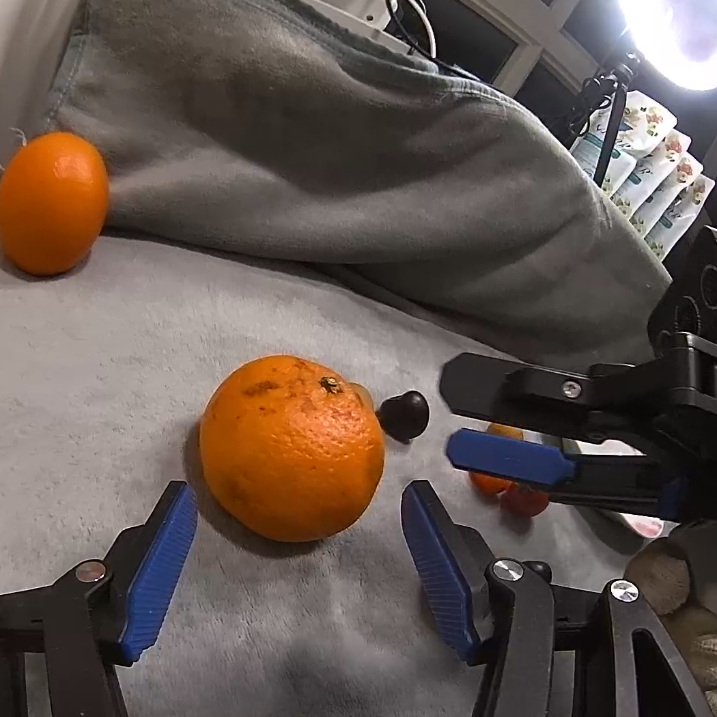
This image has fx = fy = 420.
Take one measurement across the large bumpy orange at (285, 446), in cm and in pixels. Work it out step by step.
Real size ≈ 6.6 cm
Endpoints: (207, 407), (374, 491)
Size in pixels = sqrt((374 - 207)^2 + (491 - 407)^2) = 187 px
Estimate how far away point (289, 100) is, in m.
0.215
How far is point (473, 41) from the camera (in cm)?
73.6
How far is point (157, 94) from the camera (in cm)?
21.0
